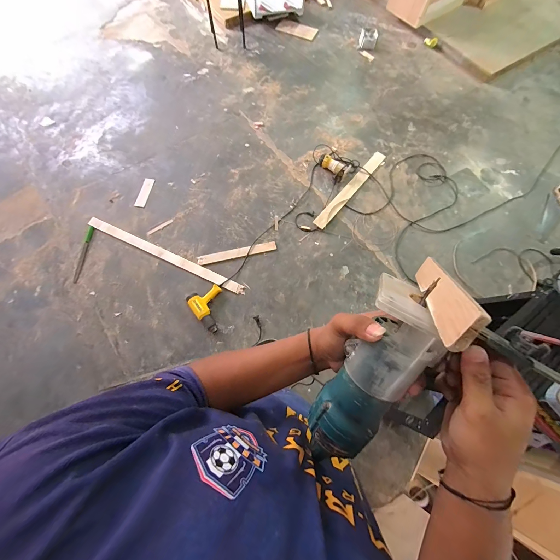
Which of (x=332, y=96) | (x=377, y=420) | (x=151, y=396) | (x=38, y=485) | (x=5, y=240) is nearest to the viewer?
(x=38, y=485)

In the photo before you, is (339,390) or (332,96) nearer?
(339,390)

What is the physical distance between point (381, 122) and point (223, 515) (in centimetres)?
256.4

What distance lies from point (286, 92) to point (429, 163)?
131.6 centimetres

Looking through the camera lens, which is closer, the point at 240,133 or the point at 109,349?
the point at 109,349

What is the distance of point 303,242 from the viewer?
162.2 cm

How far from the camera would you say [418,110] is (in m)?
2.171

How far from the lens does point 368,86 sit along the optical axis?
89.93 inches

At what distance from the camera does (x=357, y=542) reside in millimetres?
238

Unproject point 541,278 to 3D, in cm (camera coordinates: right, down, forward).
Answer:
(164.5, -1.1, 162.6)

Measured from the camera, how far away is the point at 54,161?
1.903 m

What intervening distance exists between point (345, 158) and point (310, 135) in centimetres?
35.0

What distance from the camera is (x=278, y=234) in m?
1.648

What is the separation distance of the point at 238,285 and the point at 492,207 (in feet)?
5.929

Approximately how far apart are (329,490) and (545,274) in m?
2.108

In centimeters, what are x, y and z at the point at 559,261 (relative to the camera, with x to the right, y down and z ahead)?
(174.2, -11.9, 161.3)

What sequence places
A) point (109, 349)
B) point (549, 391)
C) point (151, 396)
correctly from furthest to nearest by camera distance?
point (109, 349)
point (549, 391)
point (151, 396)

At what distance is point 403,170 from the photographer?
188.9 centimetres

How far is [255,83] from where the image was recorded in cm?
225.3

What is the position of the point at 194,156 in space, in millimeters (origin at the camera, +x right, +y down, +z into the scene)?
(-620, -899, 1892)

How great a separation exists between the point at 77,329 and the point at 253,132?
1776 millimetres

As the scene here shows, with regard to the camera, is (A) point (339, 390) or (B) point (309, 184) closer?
(A) point (339, 390)

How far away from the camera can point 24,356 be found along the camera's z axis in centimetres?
139.6
